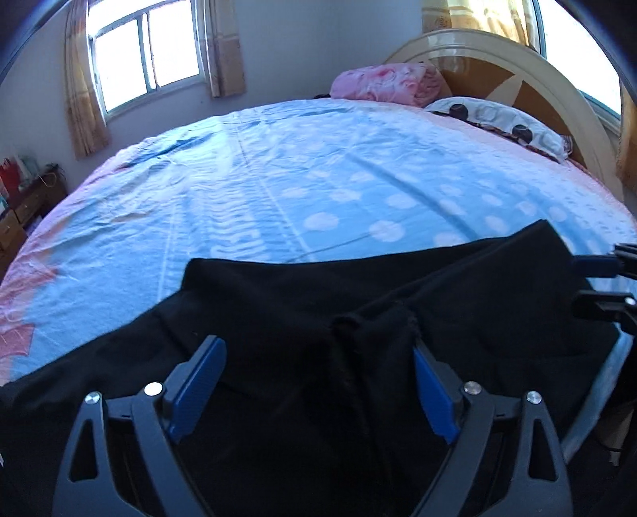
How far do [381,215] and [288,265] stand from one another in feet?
0.37

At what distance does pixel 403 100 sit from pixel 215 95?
1.42m

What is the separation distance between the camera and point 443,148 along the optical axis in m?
0.39

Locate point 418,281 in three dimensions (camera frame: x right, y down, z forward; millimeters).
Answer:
(67, 6, 139)

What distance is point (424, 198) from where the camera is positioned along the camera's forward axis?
236mm

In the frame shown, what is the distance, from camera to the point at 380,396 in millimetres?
93

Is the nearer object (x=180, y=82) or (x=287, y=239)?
(x=287, y=239)

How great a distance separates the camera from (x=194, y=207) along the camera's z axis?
0.861ft

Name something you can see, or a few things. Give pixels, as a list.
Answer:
- wooden headboard (517, 80)
- spotted pillow (497, 119)

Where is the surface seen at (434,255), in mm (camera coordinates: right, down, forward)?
(89, -11, 159)

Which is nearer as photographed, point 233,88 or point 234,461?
point 234,461

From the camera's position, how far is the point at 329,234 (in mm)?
202

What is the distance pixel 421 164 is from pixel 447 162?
6.5cm

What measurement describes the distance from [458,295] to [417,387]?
0.07 meters

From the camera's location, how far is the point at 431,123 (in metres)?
0.56

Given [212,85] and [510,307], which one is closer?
[510,307]

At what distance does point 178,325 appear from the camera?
12.2cm

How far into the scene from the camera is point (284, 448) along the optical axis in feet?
0.28
